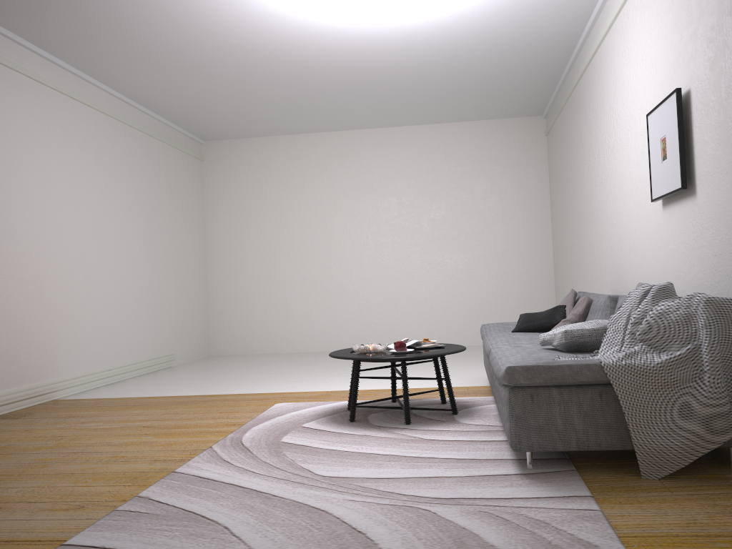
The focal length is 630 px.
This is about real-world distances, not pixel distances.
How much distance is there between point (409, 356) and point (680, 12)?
2.55m

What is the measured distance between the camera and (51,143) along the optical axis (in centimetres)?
594

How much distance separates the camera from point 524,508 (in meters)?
2.40

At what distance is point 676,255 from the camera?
3909 millimetres

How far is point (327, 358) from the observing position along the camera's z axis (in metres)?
8.27

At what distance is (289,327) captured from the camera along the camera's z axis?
30.6 ft

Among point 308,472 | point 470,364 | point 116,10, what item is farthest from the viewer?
point 470,364

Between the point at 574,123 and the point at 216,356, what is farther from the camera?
the point at 216,356

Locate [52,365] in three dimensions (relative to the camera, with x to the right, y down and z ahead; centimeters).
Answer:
(-310, 83, 579)

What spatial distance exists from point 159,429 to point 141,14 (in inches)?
131

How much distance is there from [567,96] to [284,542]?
620 centimetres

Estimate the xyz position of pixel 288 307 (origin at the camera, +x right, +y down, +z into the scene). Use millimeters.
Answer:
(-1515, 479, 9327)

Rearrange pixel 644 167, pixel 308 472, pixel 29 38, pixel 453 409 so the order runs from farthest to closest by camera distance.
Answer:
pixel 29 38 → pixel 644 167 → pixel 453 409 → pixel 308 472

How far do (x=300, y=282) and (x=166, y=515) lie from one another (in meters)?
6.87

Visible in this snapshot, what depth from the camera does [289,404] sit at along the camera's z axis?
16.0 ft

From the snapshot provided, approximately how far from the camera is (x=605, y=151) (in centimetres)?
560

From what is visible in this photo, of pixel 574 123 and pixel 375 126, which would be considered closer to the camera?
pixel 574 123

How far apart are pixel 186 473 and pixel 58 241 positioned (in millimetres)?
3803

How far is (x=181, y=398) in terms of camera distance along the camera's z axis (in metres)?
5.49

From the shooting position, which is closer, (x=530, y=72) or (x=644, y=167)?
(x=644, y=167)

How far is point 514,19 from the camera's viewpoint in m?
5.64

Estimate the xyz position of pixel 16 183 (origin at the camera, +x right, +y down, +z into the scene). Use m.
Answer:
(-3.22, -0.79, 5.44)

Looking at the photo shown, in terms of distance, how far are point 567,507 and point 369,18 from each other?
4.44m
